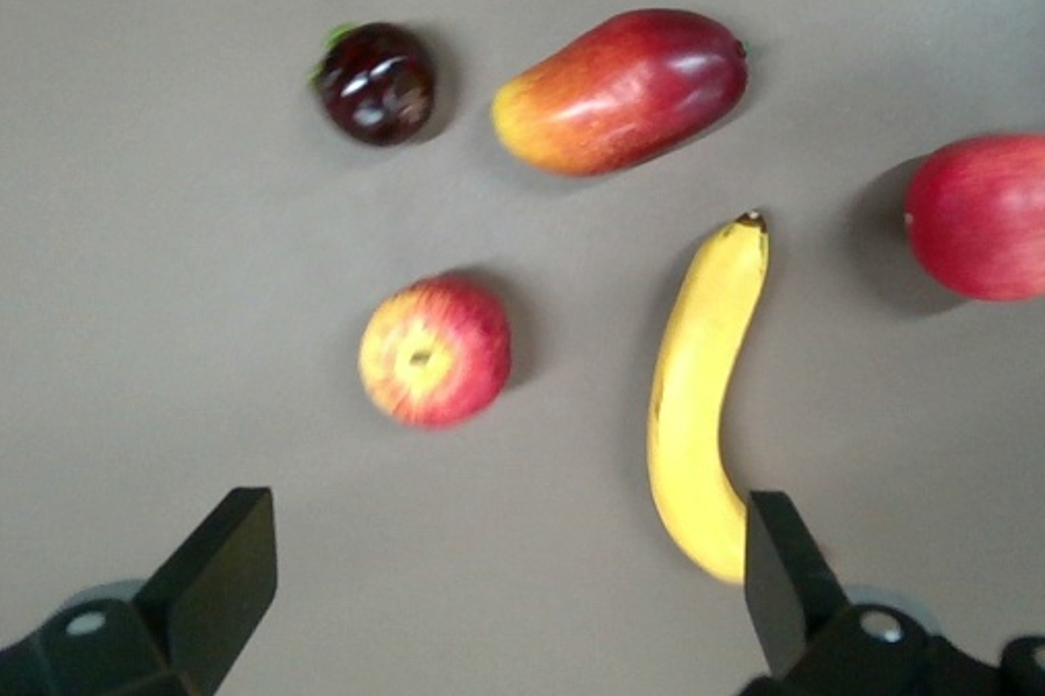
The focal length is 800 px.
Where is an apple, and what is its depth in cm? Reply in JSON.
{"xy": [436, 352], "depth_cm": 37.5}
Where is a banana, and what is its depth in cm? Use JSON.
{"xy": [705, 399], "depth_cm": 38.9}
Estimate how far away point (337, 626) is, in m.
0.461
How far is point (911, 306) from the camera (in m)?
0.407
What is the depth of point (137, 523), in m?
0.470
